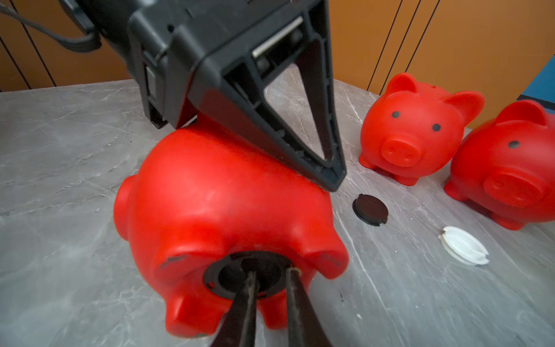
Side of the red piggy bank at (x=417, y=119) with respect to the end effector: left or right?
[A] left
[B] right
[B]
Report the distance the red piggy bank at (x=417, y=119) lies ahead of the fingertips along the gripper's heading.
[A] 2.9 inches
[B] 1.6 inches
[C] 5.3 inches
[C]
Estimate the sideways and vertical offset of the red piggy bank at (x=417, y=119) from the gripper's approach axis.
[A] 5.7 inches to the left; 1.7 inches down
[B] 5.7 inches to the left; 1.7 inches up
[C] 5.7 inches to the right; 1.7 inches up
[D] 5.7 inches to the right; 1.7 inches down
[C]
